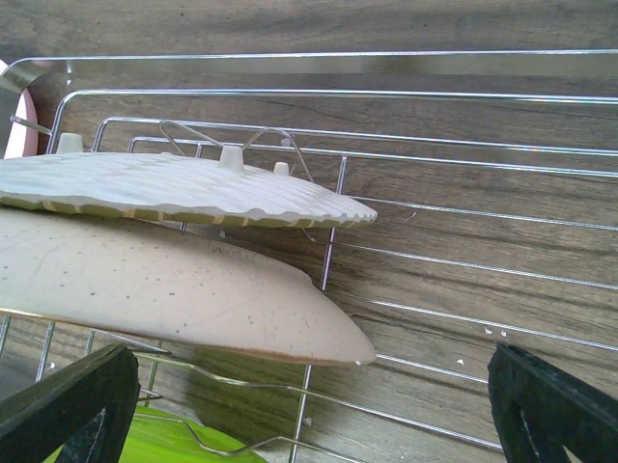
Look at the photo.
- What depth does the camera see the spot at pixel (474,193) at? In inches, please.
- I'd say 9.4 inches.
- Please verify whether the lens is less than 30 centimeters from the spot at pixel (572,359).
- yep
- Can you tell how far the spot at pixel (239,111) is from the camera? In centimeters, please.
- Its depth is about 29.8 centimeters.
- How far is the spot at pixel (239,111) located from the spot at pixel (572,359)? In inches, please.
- Roughly 10.9 inches in a straight line.
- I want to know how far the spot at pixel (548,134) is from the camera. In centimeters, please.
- About 23.0 centimeters.
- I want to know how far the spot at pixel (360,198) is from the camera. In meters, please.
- It's roughly 0.258 meters from the lens.
